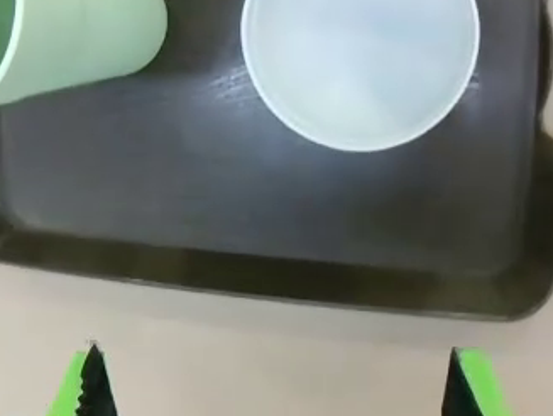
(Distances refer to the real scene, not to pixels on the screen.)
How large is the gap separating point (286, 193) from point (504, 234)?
0.131m

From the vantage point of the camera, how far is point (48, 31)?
224mm

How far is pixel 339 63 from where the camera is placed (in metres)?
0.329

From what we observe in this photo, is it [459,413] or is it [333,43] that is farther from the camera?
[333,43]

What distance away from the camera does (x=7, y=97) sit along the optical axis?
0.234 meters

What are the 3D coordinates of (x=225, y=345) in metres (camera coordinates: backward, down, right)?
(-0.404, 0.092, -0.034)

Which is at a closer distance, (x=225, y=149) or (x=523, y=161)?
(x=523, y=161)

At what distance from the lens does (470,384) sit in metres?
0.134

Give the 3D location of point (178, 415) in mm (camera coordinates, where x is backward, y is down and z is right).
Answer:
(-427, 151, -71)

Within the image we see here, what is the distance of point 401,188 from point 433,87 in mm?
67

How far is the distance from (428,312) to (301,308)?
0.084m

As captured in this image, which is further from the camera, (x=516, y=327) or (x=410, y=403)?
(x=410, y=403)

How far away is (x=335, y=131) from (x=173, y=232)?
0.138 meters

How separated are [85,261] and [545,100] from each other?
301mm

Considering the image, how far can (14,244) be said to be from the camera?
409 mm

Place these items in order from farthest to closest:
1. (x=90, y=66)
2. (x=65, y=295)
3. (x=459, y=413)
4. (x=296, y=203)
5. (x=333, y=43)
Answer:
(x=65, y=295), (x=296, y=203), (x=333, y=43), (x=90, y=66), (x=459, y=413)

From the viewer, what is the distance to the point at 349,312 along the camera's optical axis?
377 millimetres

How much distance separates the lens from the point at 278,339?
0.393 m

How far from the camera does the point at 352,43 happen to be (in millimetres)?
327

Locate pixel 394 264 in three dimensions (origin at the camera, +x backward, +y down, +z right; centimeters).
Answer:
(-36.0, 3.4, 7.0)

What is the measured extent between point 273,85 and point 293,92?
13mm

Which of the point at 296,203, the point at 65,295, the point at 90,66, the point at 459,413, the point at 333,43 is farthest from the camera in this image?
the point at 65,295

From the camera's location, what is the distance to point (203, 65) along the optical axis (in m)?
0.358
